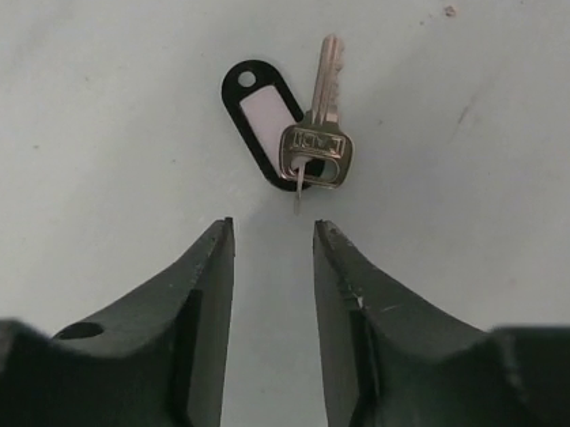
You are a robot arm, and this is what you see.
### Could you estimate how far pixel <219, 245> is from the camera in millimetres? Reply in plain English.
From the lens, pixel <219, 245> is about 122 millimeters away.

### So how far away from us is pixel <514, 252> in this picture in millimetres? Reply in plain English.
Relative to the camera, pixel <514, 252> sits at a depth of 176 millimeters.

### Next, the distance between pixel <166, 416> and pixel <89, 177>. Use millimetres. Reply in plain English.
The real-world distance between pixel <166, 416> and pixel <89, 177> is approximately 134 millimeters.

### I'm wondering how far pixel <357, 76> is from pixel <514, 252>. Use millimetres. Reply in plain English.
Pixel <514, 252> and pixel <357, 76> are 78 millimeters apart.

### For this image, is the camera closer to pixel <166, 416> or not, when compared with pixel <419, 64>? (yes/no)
Yes.

